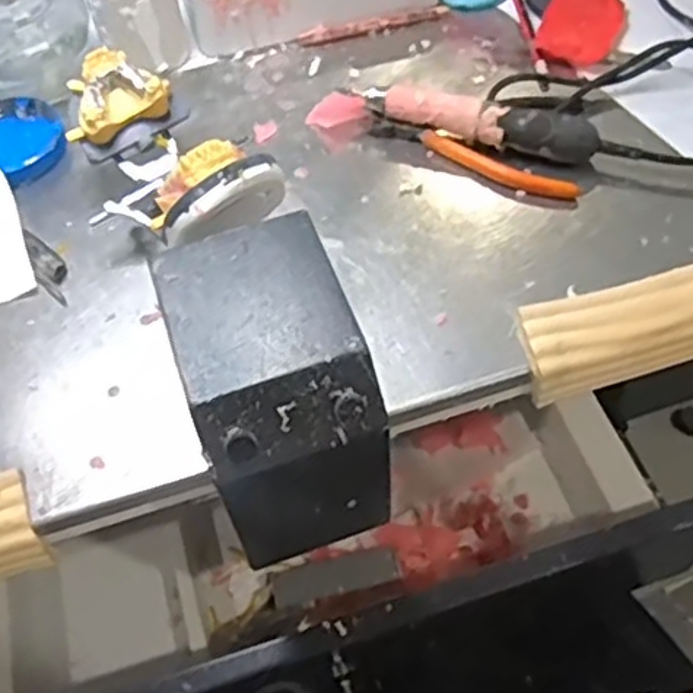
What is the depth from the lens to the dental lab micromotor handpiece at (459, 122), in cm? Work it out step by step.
Edges: (324, 100), (602, 144)
Physical span across the view ≈ 18.4 cm
Apparent span = √((602 − 324)² + (144 − 100)²) = 281 px
Focal length ≈ 830 px
Distance from the camera = focal length × physical span / apparent span = 830 × 18.4 / 281 = 54.3 cm
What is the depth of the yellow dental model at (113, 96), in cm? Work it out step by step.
Edges: (70, 89), (171, 90)
Physical span across the view ≈ 6.4 cm
Apparent span = √((171 − 70)² + (90 − 89)²) = 101 px
Distance from the camera = focal length × physical span / apparent span = 830 × 6.4 / 101 = 52.6 cm
